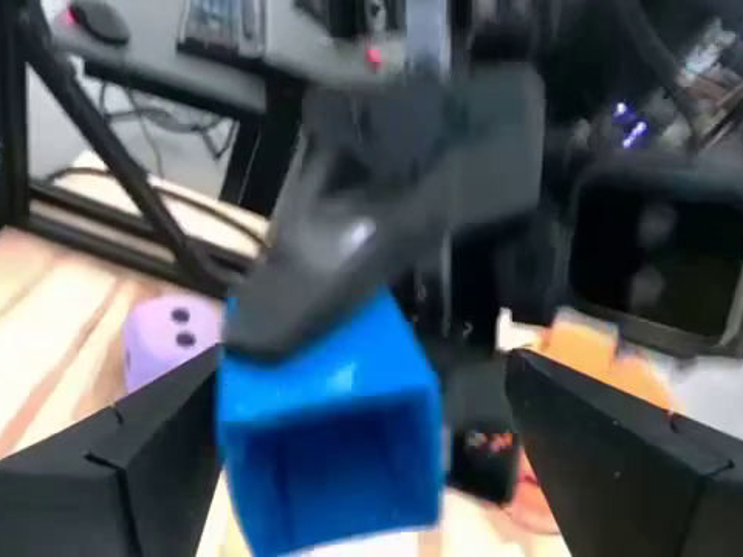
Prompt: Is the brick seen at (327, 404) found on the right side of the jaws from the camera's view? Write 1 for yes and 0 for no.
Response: 0

